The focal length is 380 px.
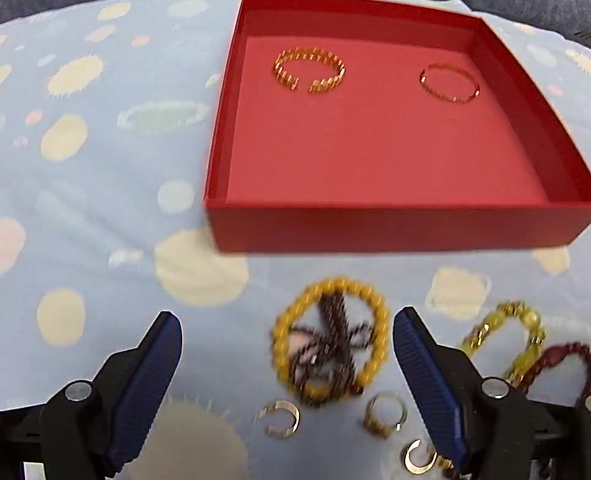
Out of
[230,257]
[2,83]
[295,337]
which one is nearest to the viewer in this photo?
[295,337]

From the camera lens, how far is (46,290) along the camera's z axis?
0.619 feet

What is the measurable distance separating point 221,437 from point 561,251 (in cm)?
24.5

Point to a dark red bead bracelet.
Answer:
(564, 362)

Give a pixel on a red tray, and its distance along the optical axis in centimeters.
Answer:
[395,230], 18.9 centimeters

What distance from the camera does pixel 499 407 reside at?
6.8 centimetres

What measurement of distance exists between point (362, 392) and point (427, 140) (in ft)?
0.612

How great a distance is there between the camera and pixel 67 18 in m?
0.364

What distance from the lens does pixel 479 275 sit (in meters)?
0.209

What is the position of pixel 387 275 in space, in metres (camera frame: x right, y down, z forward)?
(0.051, 0.020, 0.207)

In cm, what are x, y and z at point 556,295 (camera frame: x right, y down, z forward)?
(17.0, 3.9, 20.2)

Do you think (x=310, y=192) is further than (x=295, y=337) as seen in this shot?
Yes

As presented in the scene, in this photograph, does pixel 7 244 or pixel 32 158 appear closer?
pixel 7 244

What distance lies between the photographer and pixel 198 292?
0.196 metres

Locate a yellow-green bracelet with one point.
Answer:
(509, 337)

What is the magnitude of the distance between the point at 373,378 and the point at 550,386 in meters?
0.112

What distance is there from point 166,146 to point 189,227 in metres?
0.072

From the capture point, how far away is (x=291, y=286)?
201 millimetres

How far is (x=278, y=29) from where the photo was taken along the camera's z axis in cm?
31.8

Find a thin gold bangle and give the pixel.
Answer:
(449,83)

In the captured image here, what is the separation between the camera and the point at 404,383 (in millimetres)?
177

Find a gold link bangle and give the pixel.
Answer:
[309,71]
